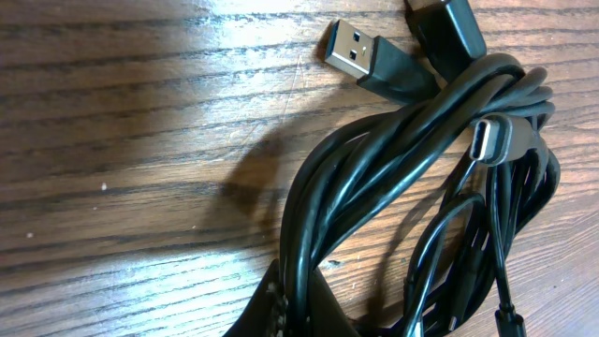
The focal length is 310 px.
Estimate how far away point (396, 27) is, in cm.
9.6
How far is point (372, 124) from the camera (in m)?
0.094
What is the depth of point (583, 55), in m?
0.148
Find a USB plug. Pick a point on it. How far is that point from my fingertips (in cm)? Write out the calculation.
Where the fingertips would meet: pixel (297, 276), depth ~ 9.5 cm
USB plug: pixel (365, 56), depth ~ 9.0 cm
Ahead = object depth - fingertip depth = 9.0 - 9.5 = -0.5 cm
Right of the fingertips ~ 2.0 cm
Down from the fingertips ~ -6.7 cm
Total distance = sqrt(ahead**2 + right**2 + down**2) = sqrt((-0.5)**2 + 2.0**2 + (-6.7)**2) = 7.0 cm
